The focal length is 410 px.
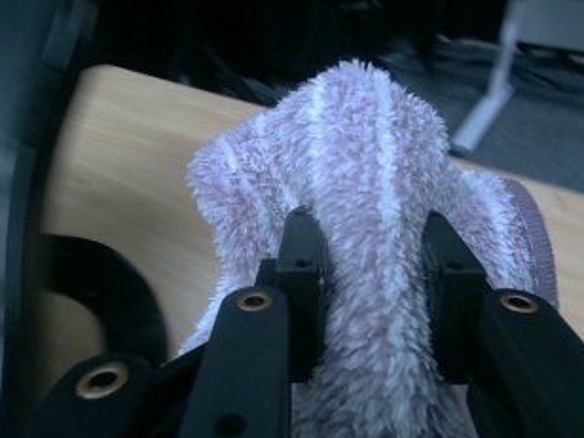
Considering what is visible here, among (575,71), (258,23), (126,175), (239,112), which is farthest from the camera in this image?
(575,71)

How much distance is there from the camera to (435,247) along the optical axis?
0.274 ft

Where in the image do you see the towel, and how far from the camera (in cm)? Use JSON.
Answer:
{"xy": [366, 182], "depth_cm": 10.1}

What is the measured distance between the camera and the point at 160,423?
0.202ft

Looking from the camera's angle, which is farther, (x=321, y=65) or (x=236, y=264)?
(x=321, y=65)

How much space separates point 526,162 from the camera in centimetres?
127.1

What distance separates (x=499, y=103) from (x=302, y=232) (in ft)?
5.407

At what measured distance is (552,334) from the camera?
0.194 ft

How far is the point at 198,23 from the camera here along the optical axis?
146.0 centimetres

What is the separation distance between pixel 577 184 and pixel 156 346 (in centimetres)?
132.1

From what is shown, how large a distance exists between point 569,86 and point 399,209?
1898mm

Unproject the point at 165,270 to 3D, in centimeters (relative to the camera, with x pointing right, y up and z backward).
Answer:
(-9.9, -4.0, -33.3)

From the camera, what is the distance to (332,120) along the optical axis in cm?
12.8

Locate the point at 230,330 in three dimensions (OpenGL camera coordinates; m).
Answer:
(-0.009, -0.017, -0.065)

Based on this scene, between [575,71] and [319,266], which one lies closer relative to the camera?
[319,266]

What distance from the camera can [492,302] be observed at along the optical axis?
6.8cm

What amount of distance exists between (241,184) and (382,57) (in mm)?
1960

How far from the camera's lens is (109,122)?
0.513 meters
